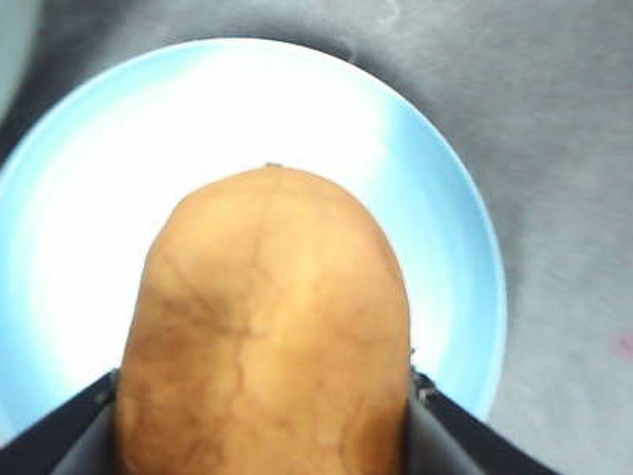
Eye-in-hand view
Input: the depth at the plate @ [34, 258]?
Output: 26.9 centimeters
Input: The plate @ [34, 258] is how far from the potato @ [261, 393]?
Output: 19.8 centimeters
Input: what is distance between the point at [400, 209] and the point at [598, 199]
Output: 8.0 centimeters
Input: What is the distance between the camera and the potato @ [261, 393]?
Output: 10.1 centimeters
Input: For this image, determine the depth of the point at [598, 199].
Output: 28.7 centimeters
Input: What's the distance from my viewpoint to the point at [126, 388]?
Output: 10.9 centimeters
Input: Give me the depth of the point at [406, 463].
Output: 11.7 centimeters
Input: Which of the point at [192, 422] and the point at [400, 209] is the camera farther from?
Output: the point at [400, 209]
